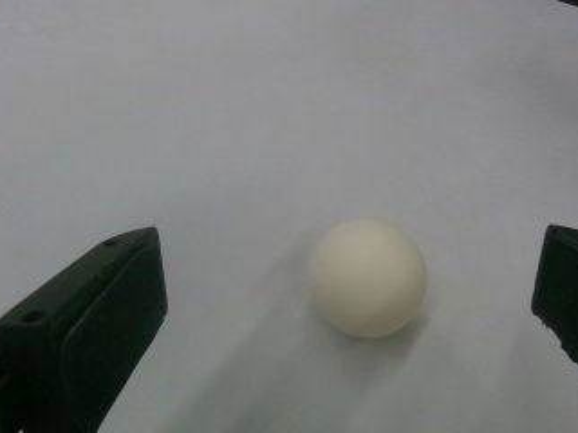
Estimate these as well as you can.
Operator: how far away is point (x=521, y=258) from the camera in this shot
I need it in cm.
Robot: 16.8 centimetres, roughly.
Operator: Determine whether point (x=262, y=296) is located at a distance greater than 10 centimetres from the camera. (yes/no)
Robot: Yes.
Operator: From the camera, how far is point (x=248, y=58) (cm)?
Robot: That's 26.6 centimetres.
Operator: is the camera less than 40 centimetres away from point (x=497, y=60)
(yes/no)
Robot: Yes.
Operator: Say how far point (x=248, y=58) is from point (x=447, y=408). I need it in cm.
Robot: It's about 23.4 centimetres.
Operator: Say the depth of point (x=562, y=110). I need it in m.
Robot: 0.246 metres, roughly.
